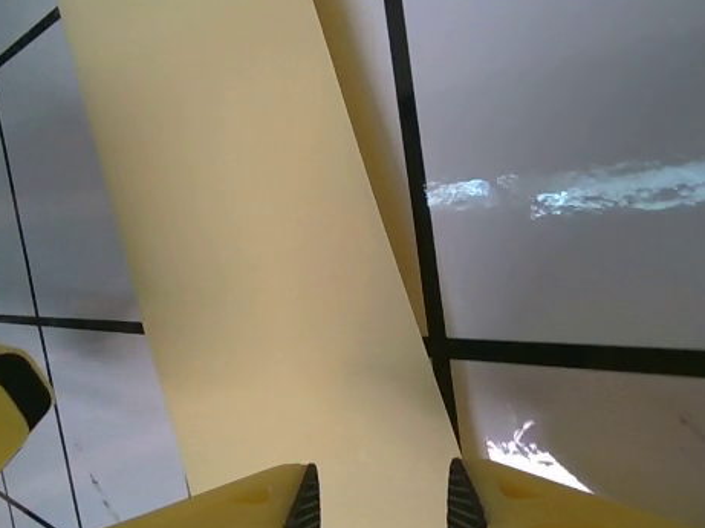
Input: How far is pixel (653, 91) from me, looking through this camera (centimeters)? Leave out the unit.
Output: 7.8
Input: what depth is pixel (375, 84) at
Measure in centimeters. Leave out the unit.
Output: 10.9
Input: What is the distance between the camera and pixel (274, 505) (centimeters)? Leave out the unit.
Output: 7.5
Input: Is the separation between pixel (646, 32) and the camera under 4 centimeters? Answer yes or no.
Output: no
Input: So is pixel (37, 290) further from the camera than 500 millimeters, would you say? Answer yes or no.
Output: no
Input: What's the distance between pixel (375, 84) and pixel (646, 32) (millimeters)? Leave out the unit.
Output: 47
